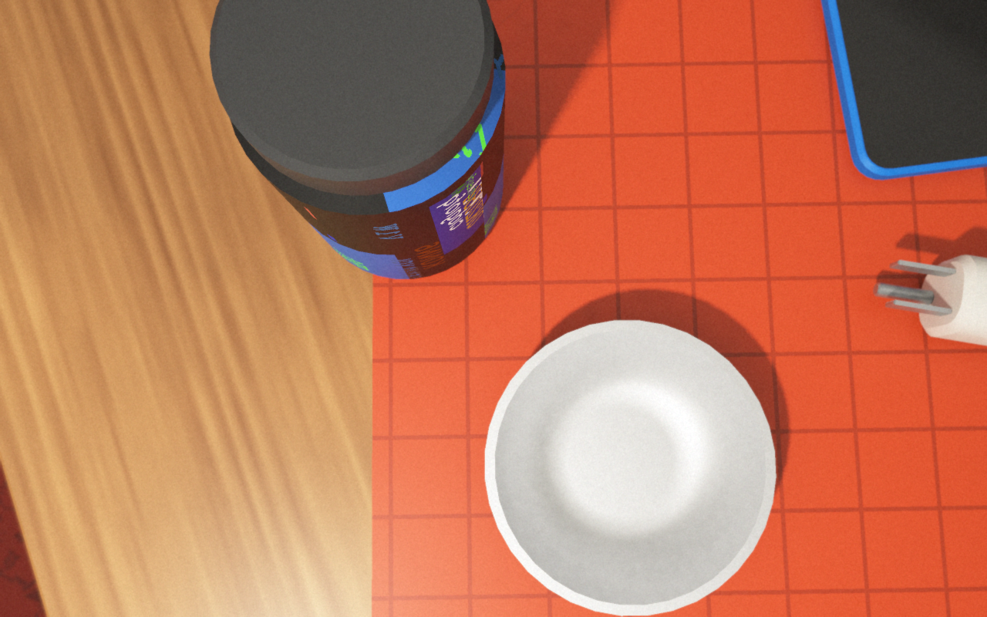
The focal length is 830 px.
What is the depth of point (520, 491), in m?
0.261
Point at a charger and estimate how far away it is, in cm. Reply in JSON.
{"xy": [947, 297], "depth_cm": 26.2}
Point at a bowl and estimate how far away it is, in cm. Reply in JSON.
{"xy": [630, 467], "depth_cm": 27.1}
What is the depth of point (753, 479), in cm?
25.4
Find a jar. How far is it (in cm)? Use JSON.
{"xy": [372, 120], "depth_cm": 17.2}
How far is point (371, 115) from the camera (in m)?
0.172
